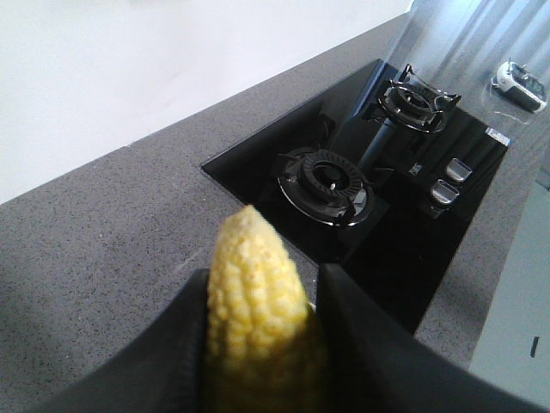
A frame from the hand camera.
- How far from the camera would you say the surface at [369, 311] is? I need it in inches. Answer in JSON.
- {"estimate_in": 3.6}
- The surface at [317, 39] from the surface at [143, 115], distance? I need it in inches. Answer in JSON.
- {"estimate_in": 21.2}
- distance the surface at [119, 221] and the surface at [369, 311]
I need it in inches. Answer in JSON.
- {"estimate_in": 21.1}
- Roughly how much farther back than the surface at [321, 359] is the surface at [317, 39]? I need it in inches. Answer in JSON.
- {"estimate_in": 37.6}
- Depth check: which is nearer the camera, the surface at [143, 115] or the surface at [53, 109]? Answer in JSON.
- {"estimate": "surface at [53, 109]"}
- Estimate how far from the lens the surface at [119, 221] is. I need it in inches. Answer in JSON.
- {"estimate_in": 22.8}
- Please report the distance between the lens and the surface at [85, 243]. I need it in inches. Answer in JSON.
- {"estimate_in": 21.3}
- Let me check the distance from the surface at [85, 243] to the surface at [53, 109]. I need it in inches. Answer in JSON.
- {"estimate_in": 6.7}
